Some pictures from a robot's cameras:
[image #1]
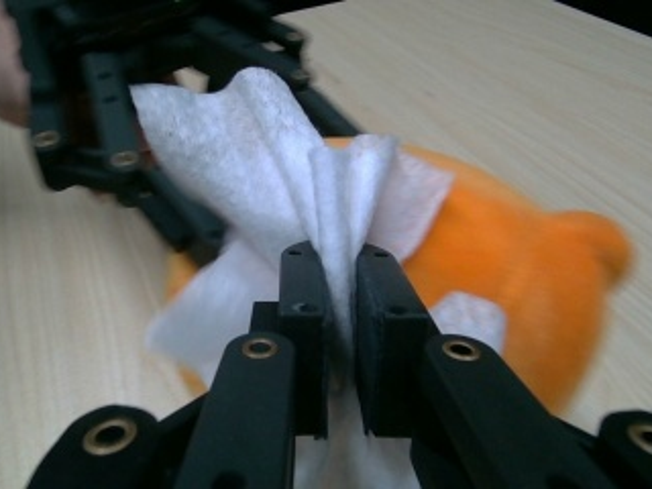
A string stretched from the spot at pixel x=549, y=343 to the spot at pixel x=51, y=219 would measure 28.0 centimetres.
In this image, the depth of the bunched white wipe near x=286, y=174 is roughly 11.4 centimetres.
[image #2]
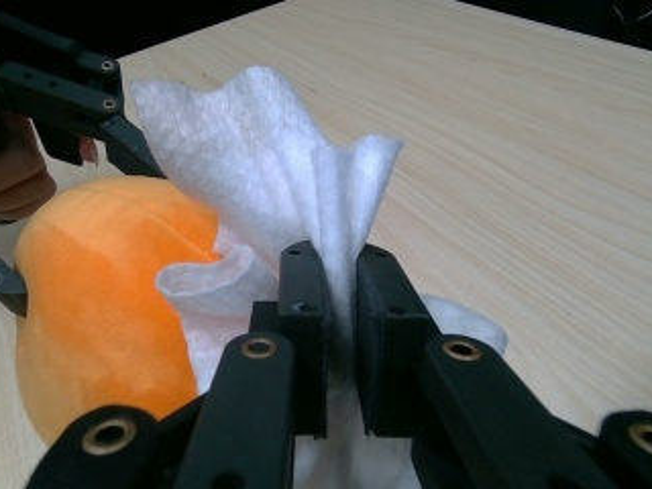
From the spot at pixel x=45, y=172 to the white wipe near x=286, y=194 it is 16.3 centimetres.
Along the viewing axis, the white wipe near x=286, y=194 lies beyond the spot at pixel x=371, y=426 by 3.9 centimetres.
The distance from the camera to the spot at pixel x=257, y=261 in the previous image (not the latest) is 11.5 centimetres.
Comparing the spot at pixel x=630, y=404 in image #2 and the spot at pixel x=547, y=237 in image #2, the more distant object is the spot at pixel x=547, y=237 in image #2.
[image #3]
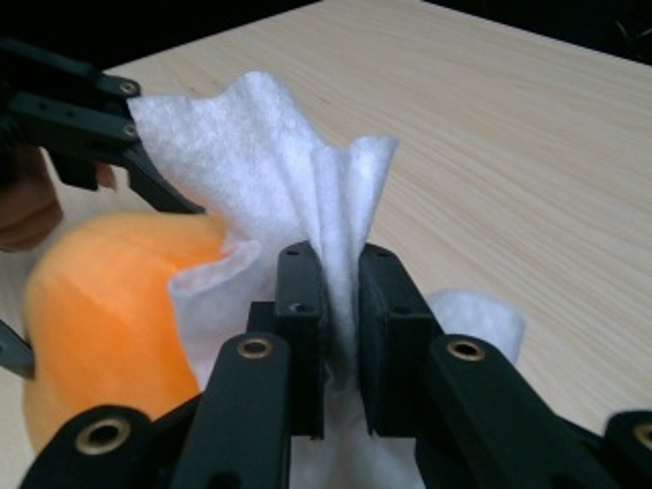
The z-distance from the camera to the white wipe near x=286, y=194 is 11.7 centimetres.
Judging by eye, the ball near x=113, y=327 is 9.4 centimetres from the camera.
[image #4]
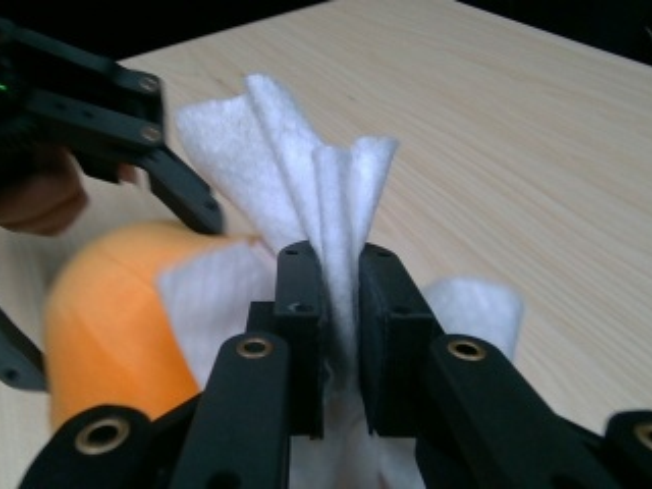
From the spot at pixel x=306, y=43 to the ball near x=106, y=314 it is 46.0 centimetres.
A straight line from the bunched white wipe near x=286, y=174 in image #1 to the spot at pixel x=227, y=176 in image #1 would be 1.6 centimetres long.
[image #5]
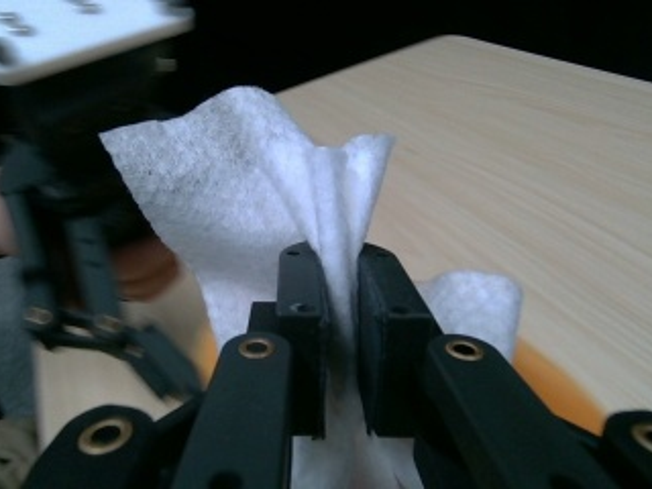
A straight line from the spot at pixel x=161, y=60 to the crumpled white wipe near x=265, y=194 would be 9.2 centimetres long.
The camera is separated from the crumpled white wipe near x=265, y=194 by 12.0 centimetres.
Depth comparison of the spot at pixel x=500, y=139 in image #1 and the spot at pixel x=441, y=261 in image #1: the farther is the spot at pixel x=500, y=139 in image #1.
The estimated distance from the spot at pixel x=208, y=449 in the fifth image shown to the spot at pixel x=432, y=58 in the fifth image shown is 62.6 centimetres.
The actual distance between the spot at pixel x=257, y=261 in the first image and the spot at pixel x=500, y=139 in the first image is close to 27.6 centimetres.
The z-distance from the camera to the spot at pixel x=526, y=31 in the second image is 46.6 centimetres.
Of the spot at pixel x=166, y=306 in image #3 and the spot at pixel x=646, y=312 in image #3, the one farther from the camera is the spot at pixel x=646, y=312 in image #3.
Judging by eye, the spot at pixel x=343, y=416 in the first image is 8.8 centimetres from the camera.
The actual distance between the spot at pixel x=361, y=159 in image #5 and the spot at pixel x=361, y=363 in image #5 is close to 5.5 centimetres.
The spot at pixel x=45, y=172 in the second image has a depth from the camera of 21.2 centimetres.
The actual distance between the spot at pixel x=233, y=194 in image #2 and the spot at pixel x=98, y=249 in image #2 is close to 3.7 centimetres.
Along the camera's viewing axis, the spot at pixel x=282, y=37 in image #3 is 51.7 centimetres out.
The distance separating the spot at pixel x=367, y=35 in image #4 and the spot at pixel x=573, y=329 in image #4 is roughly 39.8 centimetres.
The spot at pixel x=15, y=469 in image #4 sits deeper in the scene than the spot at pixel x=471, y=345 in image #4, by 11.1 centimetres.
